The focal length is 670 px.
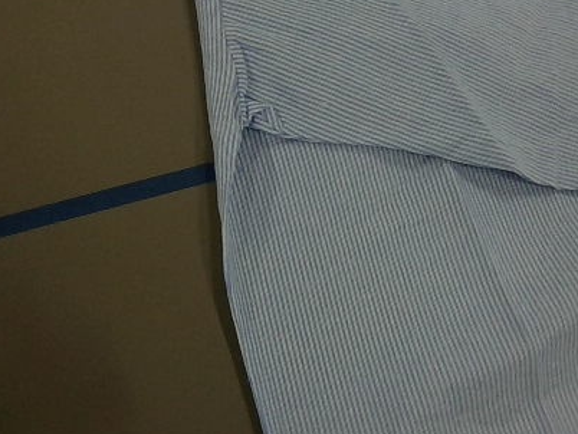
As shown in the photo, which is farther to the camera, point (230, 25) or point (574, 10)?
point (574, 10)

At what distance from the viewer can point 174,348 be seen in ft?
1.003

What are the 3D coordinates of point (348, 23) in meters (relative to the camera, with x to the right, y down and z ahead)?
(0.032, -0.104, 0.355)

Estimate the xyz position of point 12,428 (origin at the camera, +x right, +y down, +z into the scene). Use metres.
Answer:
(-0.119, 0.091, 0.290)

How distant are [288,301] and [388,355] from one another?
53 millimetres

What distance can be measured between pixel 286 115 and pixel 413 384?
0.145 m

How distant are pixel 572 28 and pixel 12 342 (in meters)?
0.332

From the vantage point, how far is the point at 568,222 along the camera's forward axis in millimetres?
338

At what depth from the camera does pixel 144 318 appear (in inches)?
12.12

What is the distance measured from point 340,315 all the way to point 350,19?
0.517 ft

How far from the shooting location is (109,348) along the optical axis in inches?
11.92

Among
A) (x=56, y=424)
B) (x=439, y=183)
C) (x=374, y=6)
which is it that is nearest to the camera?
(x=56, y=424)

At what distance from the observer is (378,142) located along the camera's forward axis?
1.119ft

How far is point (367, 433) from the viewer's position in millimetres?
303

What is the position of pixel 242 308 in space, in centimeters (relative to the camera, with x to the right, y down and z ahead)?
(-2.1, 4.2, 30.6)

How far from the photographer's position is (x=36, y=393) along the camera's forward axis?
11.60 inches

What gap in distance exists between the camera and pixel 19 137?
1.060ft

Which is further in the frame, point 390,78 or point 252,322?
point 390,78

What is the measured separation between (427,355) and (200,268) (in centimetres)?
11.3

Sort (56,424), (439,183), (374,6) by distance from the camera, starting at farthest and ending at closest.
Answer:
(374,6)
(439,183)
(56,424)

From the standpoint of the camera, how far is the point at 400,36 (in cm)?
35.6

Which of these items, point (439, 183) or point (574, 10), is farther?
point (574, 10)

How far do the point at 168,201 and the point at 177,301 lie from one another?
4.8 cm
